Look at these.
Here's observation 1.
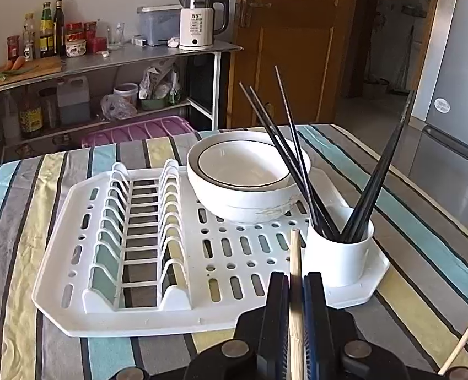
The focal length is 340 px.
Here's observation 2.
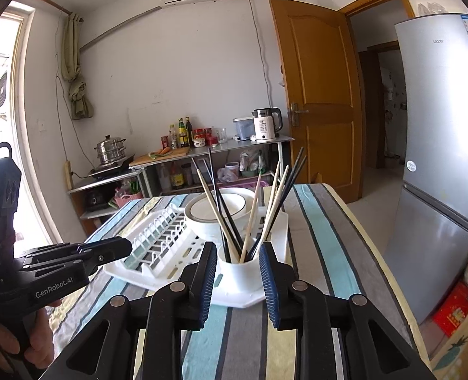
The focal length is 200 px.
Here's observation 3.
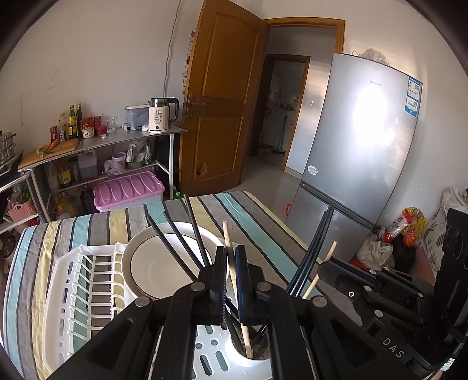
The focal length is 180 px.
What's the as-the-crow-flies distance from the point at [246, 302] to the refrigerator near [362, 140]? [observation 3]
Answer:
87.6cm
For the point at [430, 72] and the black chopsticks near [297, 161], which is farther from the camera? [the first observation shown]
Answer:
The point at [430, 72]
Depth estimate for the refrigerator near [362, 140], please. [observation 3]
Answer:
62.2cm
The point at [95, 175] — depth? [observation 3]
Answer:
108.1cm
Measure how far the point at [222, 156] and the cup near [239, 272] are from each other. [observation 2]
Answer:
160.8cm
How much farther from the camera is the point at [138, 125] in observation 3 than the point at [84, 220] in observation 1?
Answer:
68.7cm
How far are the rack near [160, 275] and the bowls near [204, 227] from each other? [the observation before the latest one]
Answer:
12.5cm
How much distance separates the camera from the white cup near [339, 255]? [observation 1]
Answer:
31.3cm
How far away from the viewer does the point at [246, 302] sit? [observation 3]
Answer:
7.1cm
